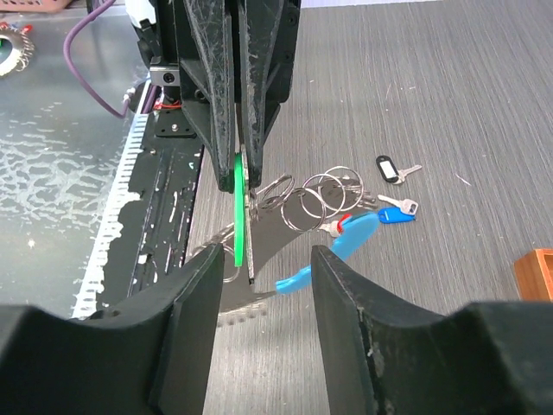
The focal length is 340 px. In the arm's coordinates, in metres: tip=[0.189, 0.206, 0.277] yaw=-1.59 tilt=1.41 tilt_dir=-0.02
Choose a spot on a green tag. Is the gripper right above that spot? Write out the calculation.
Green tag: at (238, 212)
Spot straight below the gripper: (279, 348)
Offset right in the picture ≈ -0.009 m
Offset up in the picture ≈ 0.001 m
Picture right, in the arm's axes = (cos(yaw), sin(yaw)) = (cos(-1.59), sin(-1.59)) = (-0.019, -1.000)
Picture up, in the arm's axes = (-sin(yaw), cos(yaw)) = (1.000, -0.019)
Move = offset right * picture right + offset up * picture up = -0.009 * (-0.019, -1.000) + 0.001 * (1.000, -0.019) = (0.001, 0.009) m
Target = tip + move = (0.189, 0.206) + (0.001, 0.009) = (0.190, 0.215) m
Length of the move = sqrt(0.001^2 + 0.009^2) = 0.009 m
Lined up (within 0.02 m)? 0.009 < 0.02, so yes
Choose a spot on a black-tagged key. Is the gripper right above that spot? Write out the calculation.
Black-tagged key: at (389, 169)
Spot straight below the gripper: (279, 348)
Offset right in the picture ≈ 0.158 m
Offset up in the picture ≈ 0.232 m
Picture right, in the arm's axes = (cos(yaw), sin(yaw)) = (cos(-1.59), sin(-1.59)) = (-0.019, -1.000)
Picture up, in the arm's axes = (-sin(yaw), cos(yaw)) = (1.000, -0.019)
Move = offset right * picture right + offset up * picture up = 0.158 * (-0.019, -1.000) + 0.232 * (1.000, -0.019) = (0.229, -0.162) m
Target = tip + move = (0.189, 0.206) + (0.229, -0.162) = (0.418, 0.044) m
Length of the move = sqrt(0.229^2 + (-0.162)^2) = 0.281 m
Lined up (within 0.02 m)? 0.281 >= 0.02, so no
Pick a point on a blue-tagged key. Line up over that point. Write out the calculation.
Blue-tagged key: at (396, 213)
Spot straight below the gripper: (279, 348)
Offset right in the picture ≈ 0.155 m
Offset up in the picture ≈ 0.162 m
Picture right, in the arm's axes = (cos(yaw), sin(yaw)) = (cos(-1.59), sin(-1.59)) = (-0.019, -1.000)
Picture up, in the arm's axes = (-sin(yaw), cos(yaw)) = (1.000, -0.019)
Move = offset right * picture right + offset up * picture up = 0.155 * (-0.019, -1.000) + 0.162 * (1.000, -0.019) = (0.159, -0.158) m
Target = tip + move = (0.189, 0.206) + (0.159, -0.158) = (0.348, 0.048) m
Length of the move = sqrt(0.159^2 + (-0.158)^2) = 0.224 m
Lined up to begin with (within 0.02 m)? 0.224 >= 0.02, so no
